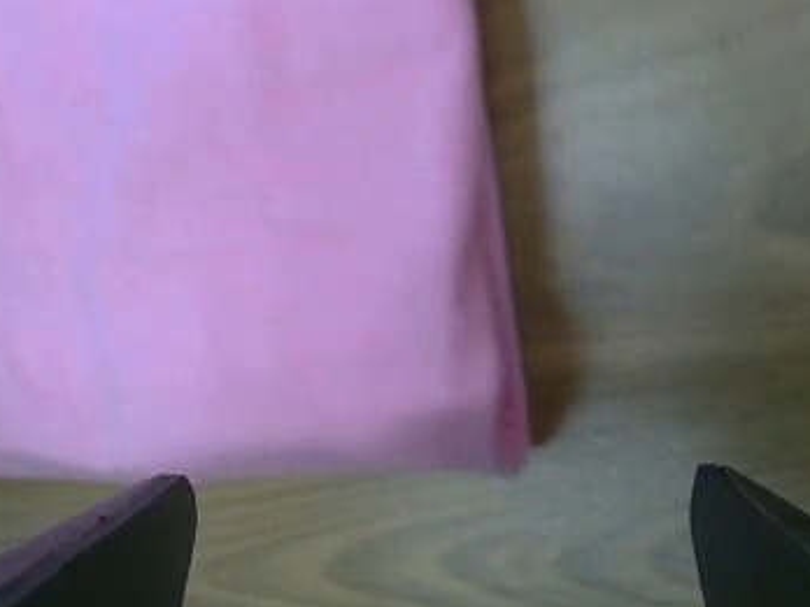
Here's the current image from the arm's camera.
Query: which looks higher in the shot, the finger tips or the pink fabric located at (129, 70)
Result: The pink fabric located at (129, 70)
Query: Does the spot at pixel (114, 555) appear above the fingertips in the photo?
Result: No
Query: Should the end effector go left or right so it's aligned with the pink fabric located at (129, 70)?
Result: Left
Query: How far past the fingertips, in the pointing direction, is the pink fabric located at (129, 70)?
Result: 0.110 meters
